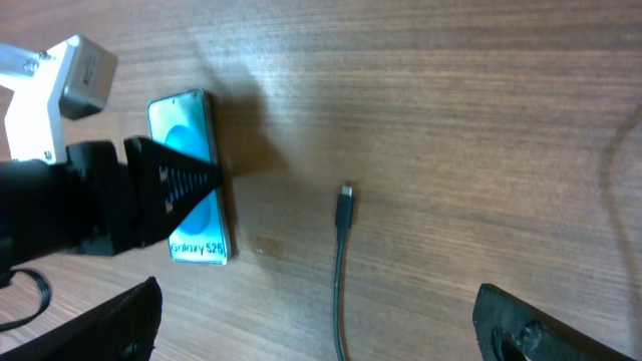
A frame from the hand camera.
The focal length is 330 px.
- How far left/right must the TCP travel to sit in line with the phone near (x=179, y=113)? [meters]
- 0.117 meters to the left or so.
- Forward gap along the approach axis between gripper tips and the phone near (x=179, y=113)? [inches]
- 7.7 inches more.
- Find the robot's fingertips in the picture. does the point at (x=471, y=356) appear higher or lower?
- In the picture, the point at (x=471, y=356) appears lower than the robot's fingertips.
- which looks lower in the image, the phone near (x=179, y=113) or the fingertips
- The fingertips are lower in the image.
